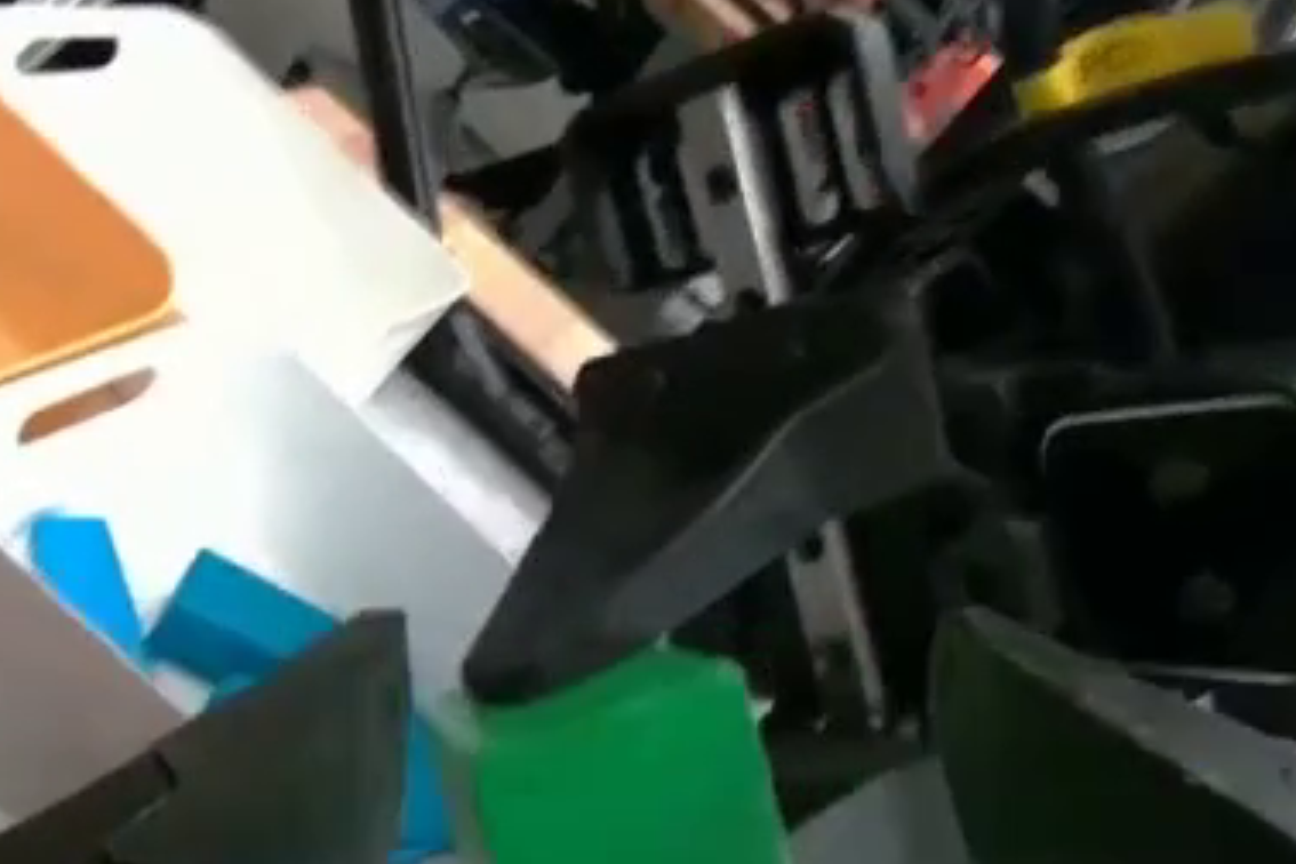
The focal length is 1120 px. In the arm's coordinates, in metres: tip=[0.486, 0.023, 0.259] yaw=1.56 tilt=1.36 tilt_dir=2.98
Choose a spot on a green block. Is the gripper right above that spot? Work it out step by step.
Green block: at (608, 783)
Going straight down, the gripper lands at: (638, 690)
Gap right in the image ~ 0.001 m
Gap up in the image ~ -0.007 m
Image right, in the arm's axes = (cos(yaw), sin(yaw)) = (cos(1.56), sin(1.56)) = (0.011, 1.000)
Image up, in the arm's axes = (-sin(yaw), cos(yaw)) = (-1.000, 0.011)
Move = gap right * image right + gap up * image up = 0.001 * (0.011, 1.000) + (-0.007) * (-1.000, 0.011) = (0.007, 0.001) m
Goal = tip + move = (0.486, 0.023) + (0.007, 0.001) = (0.493, 0.024) m
Distance to move = sqrt(0.007**2 + 0.001**2) = 0.007 m
Lined up (within 0.02 m)? 0.007 < 0.02, so yes
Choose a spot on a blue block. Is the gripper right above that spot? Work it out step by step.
Blue block: at (234, 629)
Going straight down, the gripper lands at: (638, 690)
Gap right in the image ~ 0.006 m (as if seen from straight overhead; perspective puts the point's pixel left of the landing spot)
Gap up in the image ~ 0.188 m
Image right, in the arm's axes = (cos(yaw), sin(yaw)) = (cos(1.56), sin(1.56)) = (0.011, 1.000)
Image up, in the arm's axes = (-sin(yaw), cos(yaw)) = (-1.000, 0.011)
Move = gap right * image right + gap up * image up = 0.006 * (0.011, 1.000) + 0.188 * (-1.000, 0.011) = (-0.188, 0.008) m
Goal = tip + move = (0.486, 0.023) + (-0.188, 0.008) = (0.298, 0.031) m
Distance to move = sqrt((-0.188)**2 + 0.008**2) = 0.188 m
Lined up (within 0.02 m)? 0.188 >= 0.02, so no
